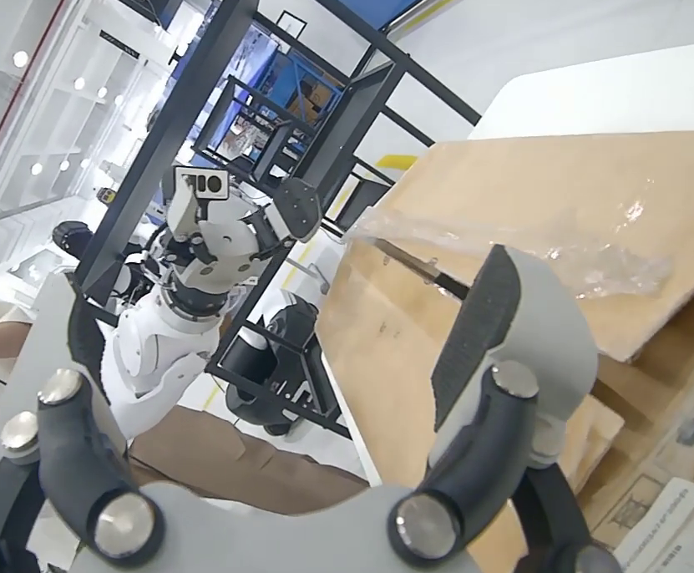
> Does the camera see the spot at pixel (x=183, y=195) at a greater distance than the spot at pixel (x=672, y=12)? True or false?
False.
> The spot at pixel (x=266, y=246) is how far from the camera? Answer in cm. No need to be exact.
36cm.
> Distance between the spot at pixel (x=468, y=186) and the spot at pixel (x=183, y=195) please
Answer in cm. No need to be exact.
22cm.
